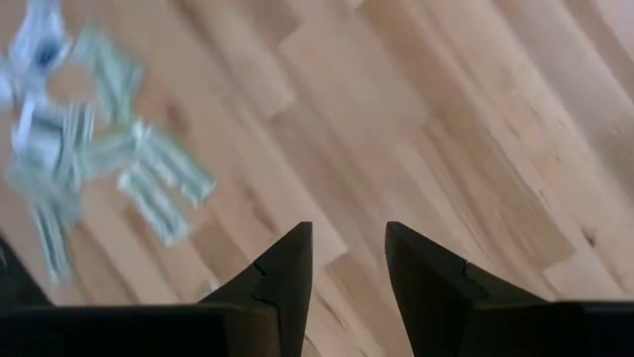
Looking at pixel 47,204 and pixel 587,230, the camera sits closer to pixel 587,230.
The estimated depth of pixel 514,312 from the camera is 4.6cm.
Seen from the camera, pixel 51,215 lies at a depth of 34.3cm.
Along the camera's viewing axis, pixel 158,187 is 32.5cm out.
The camera is separated from pixel 424,224 by 29.4cm.
